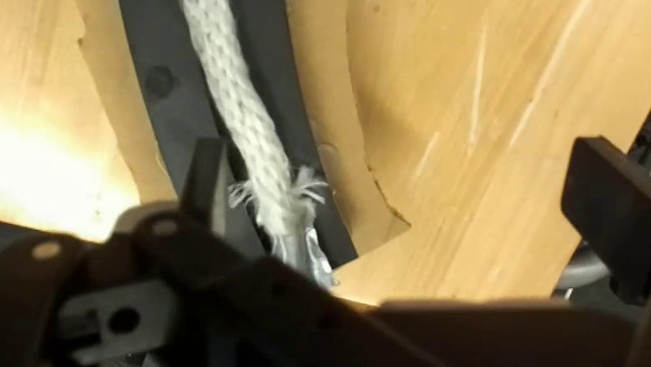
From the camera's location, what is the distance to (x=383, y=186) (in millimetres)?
365

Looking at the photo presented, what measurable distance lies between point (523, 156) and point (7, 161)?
0.29m

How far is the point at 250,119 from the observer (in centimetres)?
23.9

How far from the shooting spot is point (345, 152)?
28.6 centimetres

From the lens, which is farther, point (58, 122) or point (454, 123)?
point (454, 123)

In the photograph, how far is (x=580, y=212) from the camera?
16.1 cm

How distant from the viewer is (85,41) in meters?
0.26

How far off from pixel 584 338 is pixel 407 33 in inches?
10.05

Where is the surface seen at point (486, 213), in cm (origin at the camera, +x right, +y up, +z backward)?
(9.8, -1.8, -38.1)

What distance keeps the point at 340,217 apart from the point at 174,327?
0.17 m

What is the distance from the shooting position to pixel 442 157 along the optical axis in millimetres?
362

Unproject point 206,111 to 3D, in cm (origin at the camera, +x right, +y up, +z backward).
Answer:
(-4.8, 2.9, -24.5)

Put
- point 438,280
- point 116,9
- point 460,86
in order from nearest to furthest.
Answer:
point 116,9, point 460,86, point 438,280

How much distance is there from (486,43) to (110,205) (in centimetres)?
22.8

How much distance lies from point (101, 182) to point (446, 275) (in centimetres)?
21.8

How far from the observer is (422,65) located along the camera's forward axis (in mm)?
337

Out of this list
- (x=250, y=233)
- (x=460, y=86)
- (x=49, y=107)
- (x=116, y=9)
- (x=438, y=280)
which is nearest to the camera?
(x=116, y=9)

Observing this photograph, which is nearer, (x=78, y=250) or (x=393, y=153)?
(x=78, y=250)

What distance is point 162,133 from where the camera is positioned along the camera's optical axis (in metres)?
0.25

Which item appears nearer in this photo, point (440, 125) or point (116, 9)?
point (116, 9)

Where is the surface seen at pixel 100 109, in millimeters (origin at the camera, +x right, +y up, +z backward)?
(-120, 39, -320)

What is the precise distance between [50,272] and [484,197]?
310 millimetres

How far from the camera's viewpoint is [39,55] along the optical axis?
30.5cm
